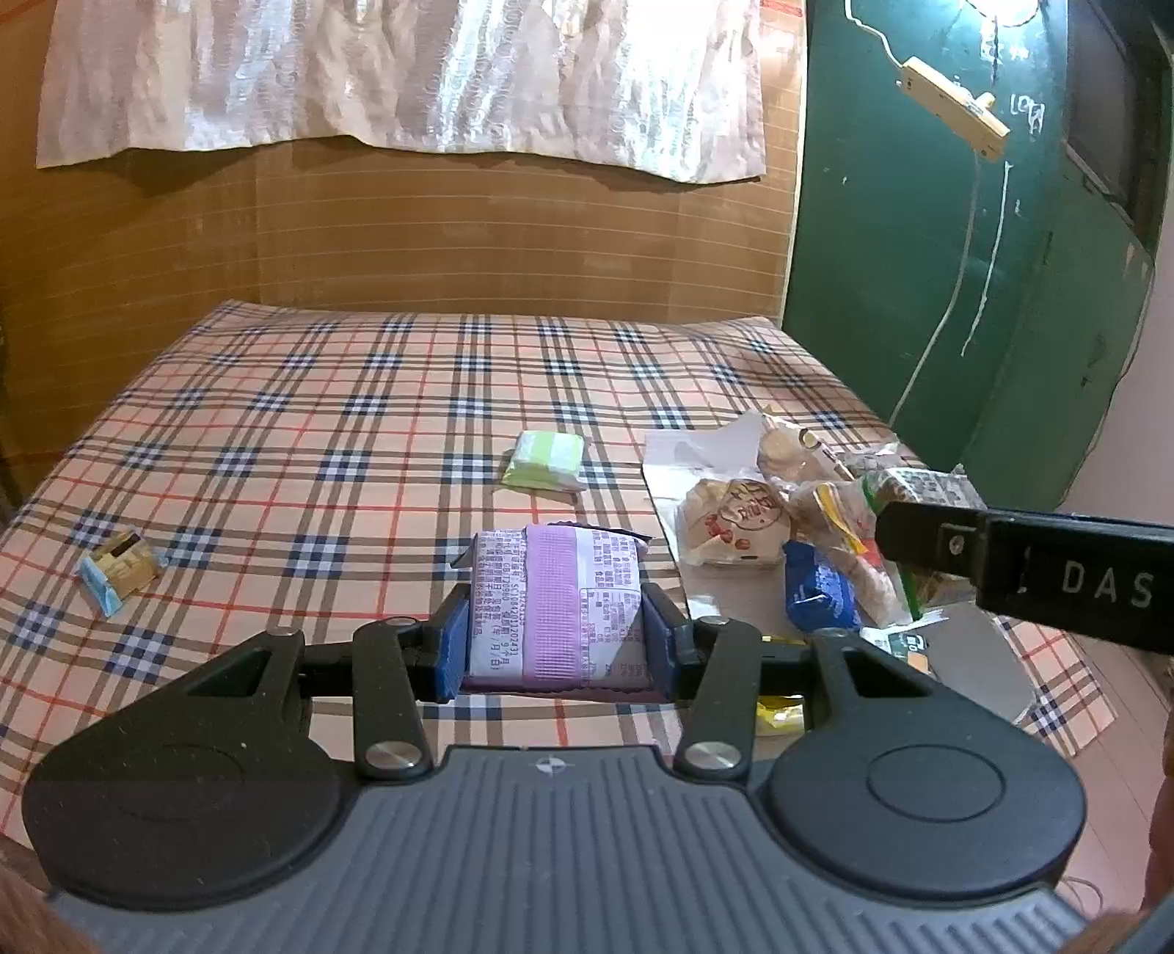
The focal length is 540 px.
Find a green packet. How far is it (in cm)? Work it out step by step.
Position in the image: (547, 459)
Endpoints: (509, 458), (581, 464)
Size in the image = √((581 - 509)² + (464 - 458)²) = 72 px
True size ≈ 5.5 cm
Depth = focal length × true size / size in the image = 540 × 5.5 / 72 = 41.2 cm
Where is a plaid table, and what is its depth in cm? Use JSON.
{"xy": [294, 412], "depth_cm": 45.7}
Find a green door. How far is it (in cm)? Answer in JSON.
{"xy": [954, 257], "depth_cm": 65.0}
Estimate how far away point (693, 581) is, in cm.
33.1
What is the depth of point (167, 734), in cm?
5.0
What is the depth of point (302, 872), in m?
0.036
